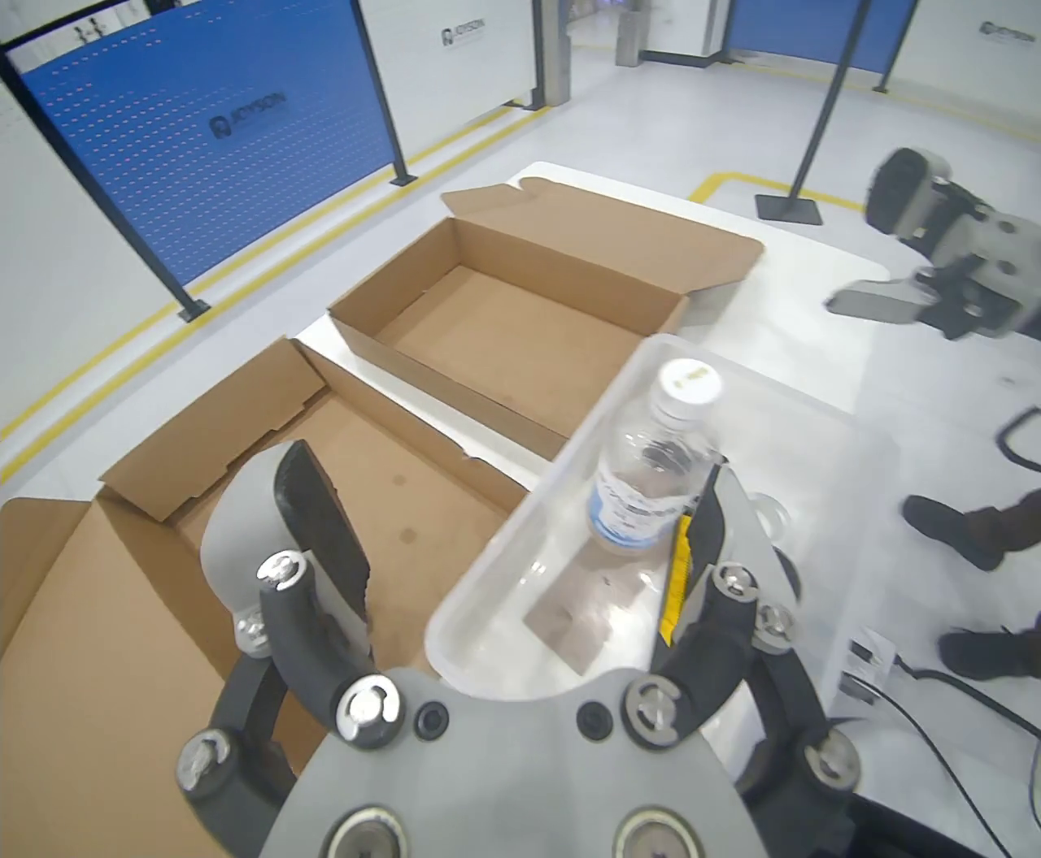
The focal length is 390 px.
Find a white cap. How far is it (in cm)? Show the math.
Position in the image: (688, 385)
Opposite edges: (668, 425), (701, 360)
Span in the image = √((701 - 668)² + (425 - 360)²) = 73 px
True span ≈ 3.5 cm
Depth = focal length · true span / span in the image = 390 · 3.5 / 73 = 18.7 cm
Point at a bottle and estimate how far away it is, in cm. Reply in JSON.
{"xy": [659, 457], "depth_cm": 20.9}
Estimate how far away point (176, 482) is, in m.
0.350
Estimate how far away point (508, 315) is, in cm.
48.6
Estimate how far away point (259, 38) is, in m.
1.538
